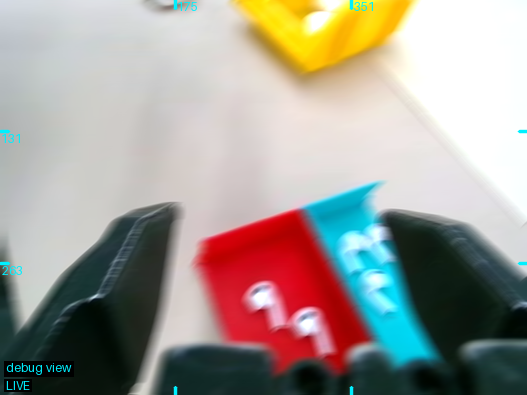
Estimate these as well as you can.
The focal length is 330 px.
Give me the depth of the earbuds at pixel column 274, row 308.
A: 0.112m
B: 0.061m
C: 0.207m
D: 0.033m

C

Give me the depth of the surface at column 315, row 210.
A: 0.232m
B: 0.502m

A

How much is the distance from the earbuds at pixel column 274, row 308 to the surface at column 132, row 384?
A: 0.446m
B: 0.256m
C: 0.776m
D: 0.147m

D

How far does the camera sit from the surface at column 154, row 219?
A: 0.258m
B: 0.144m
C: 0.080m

C

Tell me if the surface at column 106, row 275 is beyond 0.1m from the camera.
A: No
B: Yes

A

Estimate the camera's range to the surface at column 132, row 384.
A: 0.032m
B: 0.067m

B

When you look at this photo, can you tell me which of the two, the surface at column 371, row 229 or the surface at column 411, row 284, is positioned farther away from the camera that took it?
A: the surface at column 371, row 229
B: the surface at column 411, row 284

A

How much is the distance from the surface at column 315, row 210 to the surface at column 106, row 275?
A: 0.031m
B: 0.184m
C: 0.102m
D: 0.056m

B

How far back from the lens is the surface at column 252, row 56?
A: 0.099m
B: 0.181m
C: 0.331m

C

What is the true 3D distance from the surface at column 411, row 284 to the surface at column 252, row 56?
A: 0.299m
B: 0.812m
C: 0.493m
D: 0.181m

A

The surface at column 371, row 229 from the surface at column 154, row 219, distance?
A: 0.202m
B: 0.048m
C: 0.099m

A

